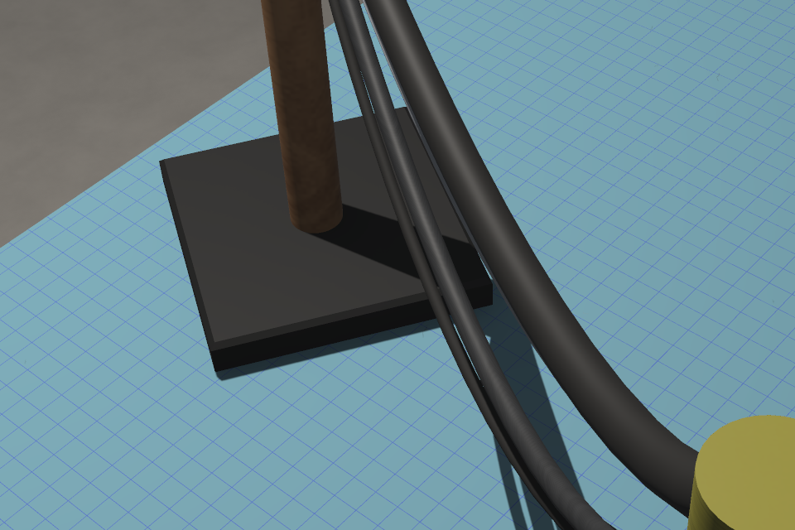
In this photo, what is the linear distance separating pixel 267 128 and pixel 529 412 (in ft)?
0.632

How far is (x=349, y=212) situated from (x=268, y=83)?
0.113m

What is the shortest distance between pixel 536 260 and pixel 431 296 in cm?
9.5

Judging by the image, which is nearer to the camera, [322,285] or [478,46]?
[322,285]

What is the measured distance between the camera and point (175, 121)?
1.810 m

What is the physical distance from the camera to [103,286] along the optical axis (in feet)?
1.932

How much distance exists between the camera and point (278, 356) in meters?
0.554

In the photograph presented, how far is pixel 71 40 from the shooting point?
6.366 feet

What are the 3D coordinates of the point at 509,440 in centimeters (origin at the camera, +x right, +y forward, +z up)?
(2.5, 34.3, -3.9)

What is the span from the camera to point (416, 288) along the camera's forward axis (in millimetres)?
557

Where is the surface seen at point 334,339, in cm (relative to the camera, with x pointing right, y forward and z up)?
(-2.3, 55.7, -2.7)

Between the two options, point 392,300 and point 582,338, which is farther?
point 392,300

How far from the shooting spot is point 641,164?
624 millimetres

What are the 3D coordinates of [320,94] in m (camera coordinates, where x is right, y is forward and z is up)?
(-0.027, 0.541, 0.060)

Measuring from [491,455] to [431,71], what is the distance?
209 mm

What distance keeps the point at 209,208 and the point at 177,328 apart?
5.3cm

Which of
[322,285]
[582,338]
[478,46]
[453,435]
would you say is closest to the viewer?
[582,338]

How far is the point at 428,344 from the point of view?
55.7 centimetres

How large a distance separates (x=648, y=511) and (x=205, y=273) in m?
0.185

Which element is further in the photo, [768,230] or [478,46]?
[478,46]

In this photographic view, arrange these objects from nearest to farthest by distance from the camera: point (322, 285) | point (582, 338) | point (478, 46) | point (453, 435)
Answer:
point (582, 338), point (453, 435), point (322, 285), point (478, 46)

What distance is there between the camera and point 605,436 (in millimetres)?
248

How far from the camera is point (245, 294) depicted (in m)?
0.560
